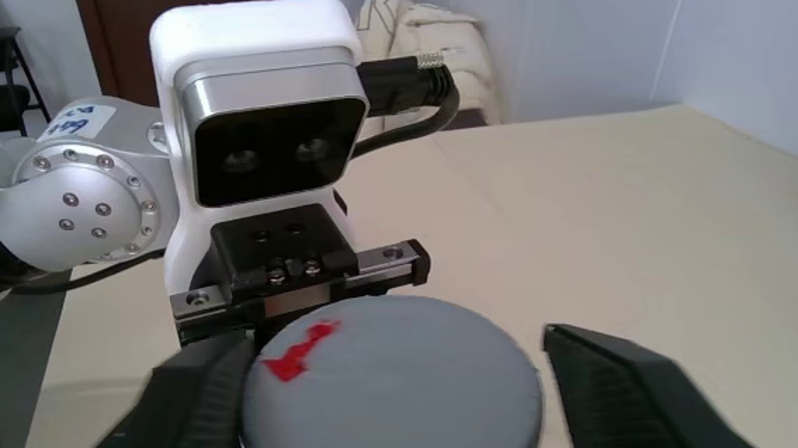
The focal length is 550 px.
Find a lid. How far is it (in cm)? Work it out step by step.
Position in the image: (387, 384)
Endpoints: (245, 422), (540, 422)
Span in pixels = 540 - 245 = 295 px
Physical span ≈ 4.5 cm
Distance = focal length · physical span / span in pixels = 550 · 4.5 / 295 = 8.4 cm
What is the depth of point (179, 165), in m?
0.144
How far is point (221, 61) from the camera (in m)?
0.116
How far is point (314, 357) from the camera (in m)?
0.093
